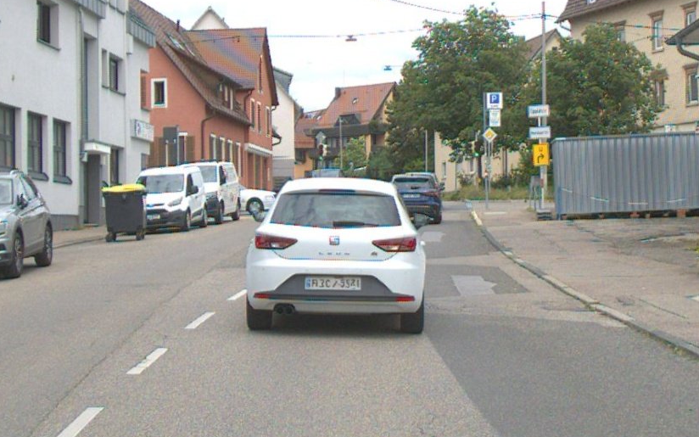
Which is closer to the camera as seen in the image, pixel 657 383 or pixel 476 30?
pixel 657 383

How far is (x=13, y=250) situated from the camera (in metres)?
20.9

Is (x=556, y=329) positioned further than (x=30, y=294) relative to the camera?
No

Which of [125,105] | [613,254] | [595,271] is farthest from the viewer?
[125,105]

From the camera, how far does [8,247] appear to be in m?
20.8

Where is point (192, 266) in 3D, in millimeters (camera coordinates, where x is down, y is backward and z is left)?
(758, -22731, 2589)

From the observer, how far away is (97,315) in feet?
49.2

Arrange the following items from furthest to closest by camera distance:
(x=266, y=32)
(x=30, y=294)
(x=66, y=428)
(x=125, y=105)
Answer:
(x=266, y=32) > (x=125, y=105) > (x=30, y=294) > (x=66, y=428)

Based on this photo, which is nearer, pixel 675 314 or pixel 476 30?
pixel 675 314

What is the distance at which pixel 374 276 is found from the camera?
40.5 feet

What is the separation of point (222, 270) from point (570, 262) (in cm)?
573

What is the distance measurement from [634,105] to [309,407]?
205 ft

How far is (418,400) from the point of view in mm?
9330

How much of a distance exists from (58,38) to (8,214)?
20.7 meters

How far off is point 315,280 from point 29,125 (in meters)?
26.7

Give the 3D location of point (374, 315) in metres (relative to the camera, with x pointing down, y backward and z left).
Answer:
(0.84, -12.51, -0.23)

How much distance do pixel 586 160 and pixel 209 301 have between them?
77.3 ft

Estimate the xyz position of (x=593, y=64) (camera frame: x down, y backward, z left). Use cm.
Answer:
(-726, -6786, -1212)

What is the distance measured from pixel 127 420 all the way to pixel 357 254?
4.22 meters

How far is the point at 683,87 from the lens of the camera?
77460 millimetres

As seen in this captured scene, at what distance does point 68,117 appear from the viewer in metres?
41.4

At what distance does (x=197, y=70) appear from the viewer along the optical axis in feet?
220

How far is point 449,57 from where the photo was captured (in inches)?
3114
